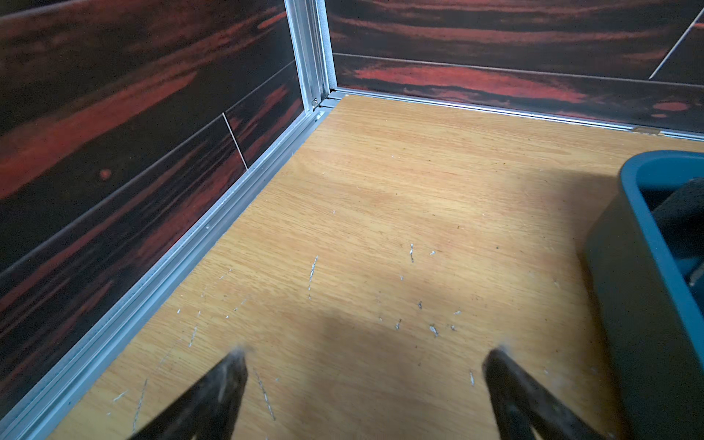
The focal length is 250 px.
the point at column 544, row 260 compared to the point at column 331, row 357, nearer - the point at column 331, row 357
